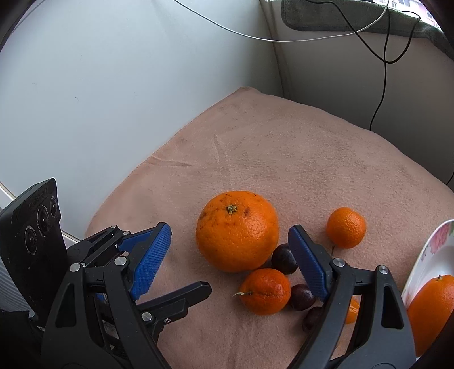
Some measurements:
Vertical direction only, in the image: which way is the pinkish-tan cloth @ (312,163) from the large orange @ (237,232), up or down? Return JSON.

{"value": "up"}

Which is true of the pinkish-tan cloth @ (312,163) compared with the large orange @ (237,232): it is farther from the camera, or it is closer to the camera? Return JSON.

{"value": "farther"}

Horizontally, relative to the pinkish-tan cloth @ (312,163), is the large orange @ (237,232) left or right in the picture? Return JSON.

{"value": "left"}

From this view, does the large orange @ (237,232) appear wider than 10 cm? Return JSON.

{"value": false}

